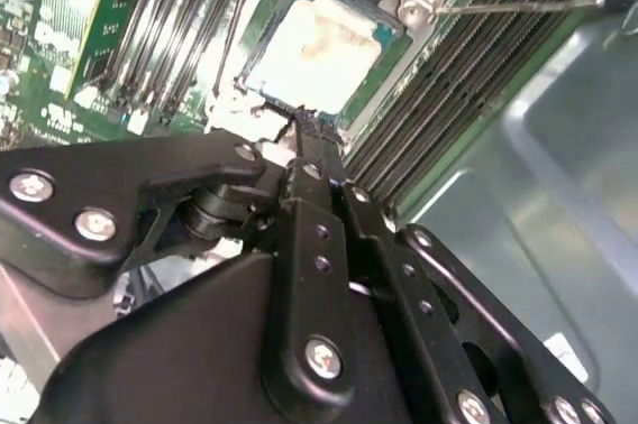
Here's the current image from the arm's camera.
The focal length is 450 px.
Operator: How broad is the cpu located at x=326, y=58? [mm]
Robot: Roughly 43 mm
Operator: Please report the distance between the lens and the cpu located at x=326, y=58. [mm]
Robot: Roughly 189 mm
